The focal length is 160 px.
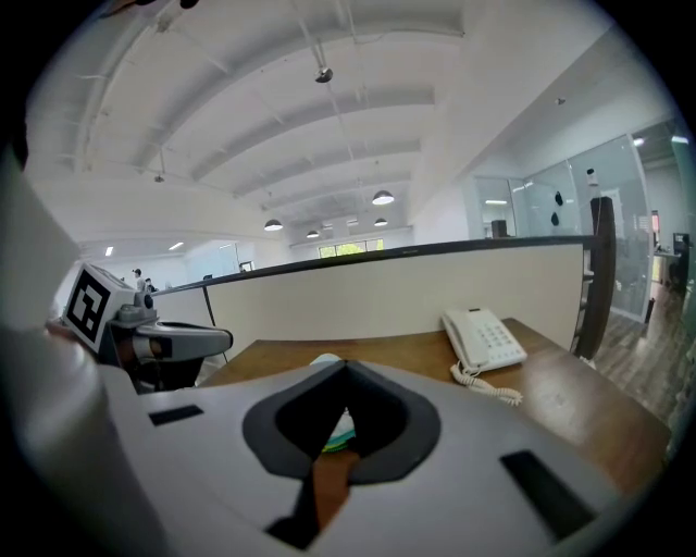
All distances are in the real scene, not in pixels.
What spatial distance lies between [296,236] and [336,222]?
1.522m

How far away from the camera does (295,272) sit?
539 mm

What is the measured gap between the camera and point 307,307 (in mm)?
551

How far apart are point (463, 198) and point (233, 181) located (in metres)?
5.407

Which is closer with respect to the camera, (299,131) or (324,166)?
(299,131)

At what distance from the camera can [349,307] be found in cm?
52.8

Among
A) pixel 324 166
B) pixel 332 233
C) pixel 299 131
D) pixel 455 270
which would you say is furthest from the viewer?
pixel 332 233

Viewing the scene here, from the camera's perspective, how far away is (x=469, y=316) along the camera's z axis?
1.314 feet

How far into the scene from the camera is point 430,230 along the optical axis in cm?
419.3

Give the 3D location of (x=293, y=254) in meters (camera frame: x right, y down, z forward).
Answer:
(-2.077, -0.926, 5.686)

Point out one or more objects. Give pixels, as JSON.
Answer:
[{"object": "pouch", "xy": [338, 431]}]

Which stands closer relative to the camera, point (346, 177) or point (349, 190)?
point (346, 177)

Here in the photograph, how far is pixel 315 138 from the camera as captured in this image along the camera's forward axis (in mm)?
2715

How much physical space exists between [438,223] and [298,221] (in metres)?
4.428

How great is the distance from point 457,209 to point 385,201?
163.5 centimetres

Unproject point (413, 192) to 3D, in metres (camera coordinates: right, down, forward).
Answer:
(1.906, -2.653, 4.435)

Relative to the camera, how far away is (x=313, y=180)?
4001mm

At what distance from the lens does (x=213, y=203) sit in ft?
11.115
